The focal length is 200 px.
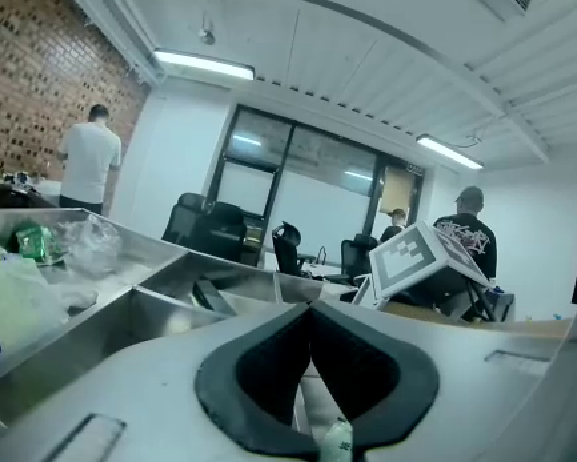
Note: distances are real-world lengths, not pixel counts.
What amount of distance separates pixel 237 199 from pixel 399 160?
2772 millimetres

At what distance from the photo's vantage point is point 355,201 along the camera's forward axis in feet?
10.061

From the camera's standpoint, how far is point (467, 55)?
75.8 cm

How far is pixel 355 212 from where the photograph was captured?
121.52 inches

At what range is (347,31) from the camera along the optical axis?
1165mm

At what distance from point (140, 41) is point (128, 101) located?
2.691 feet

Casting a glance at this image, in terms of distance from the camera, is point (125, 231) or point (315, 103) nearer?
point (125, 231)

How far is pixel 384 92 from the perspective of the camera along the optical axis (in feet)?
6.067

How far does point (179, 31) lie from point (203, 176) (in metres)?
1.853

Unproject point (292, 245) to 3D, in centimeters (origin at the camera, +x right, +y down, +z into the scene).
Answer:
(2.9, 11.1, 150.7)

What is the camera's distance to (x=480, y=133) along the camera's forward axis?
182.1cm

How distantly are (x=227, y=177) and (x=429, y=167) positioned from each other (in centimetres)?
344.0

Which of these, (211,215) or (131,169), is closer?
(211,215)

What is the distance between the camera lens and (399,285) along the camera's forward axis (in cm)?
15.6

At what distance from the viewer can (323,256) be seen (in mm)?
2938

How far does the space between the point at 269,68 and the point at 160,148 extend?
185.9 cm

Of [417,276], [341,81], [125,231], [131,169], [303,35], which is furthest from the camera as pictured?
[131,169]

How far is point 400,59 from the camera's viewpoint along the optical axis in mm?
1279

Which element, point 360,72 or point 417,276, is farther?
point 360,72

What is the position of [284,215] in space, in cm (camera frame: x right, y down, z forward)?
(-6.0, -23.2, 296.0)

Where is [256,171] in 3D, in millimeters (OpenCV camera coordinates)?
(-480, -874, 2850)

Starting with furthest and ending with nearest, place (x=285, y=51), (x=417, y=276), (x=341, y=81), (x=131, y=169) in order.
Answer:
1. (x=131, y=169)
2. (x=341, y=81)
3. (x=285, y=51)
4. (x=417, y=276)

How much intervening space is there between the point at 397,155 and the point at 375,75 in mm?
1643
